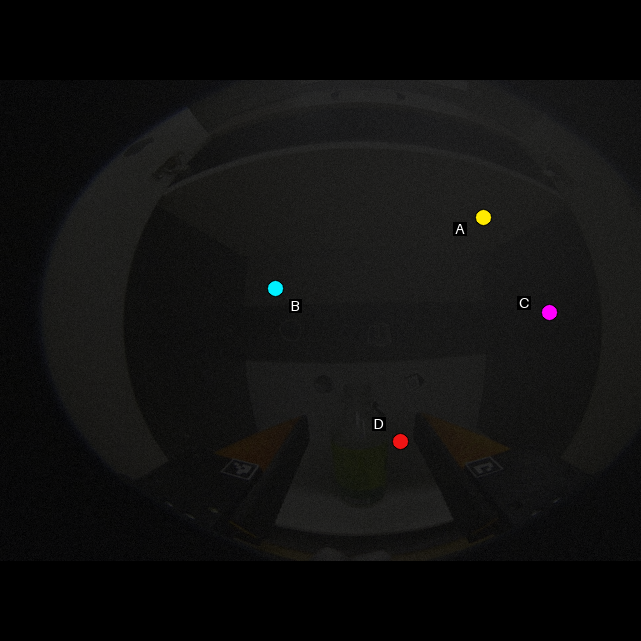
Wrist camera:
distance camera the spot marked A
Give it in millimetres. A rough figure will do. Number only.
199
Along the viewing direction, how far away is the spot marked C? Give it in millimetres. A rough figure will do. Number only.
159
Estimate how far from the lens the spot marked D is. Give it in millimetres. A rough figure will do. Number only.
362
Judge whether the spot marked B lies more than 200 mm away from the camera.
yes
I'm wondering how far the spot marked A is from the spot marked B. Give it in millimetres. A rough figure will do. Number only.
373
